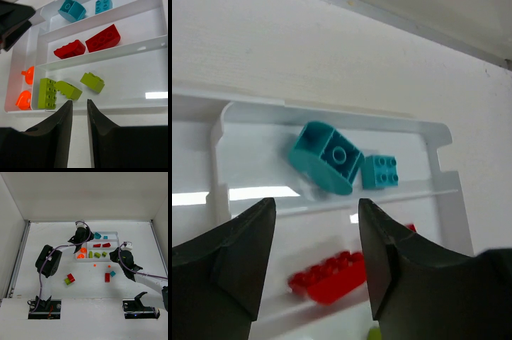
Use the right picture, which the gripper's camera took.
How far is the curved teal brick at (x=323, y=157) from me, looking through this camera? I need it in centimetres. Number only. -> 22.0
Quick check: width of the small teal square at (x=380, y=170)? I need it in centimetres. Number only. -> 3.7
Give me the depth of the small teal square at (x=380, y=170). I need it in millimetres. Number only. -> 271
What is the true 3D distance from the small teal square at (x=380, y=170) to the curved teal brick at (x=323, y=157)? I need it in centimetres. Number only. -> 7.5
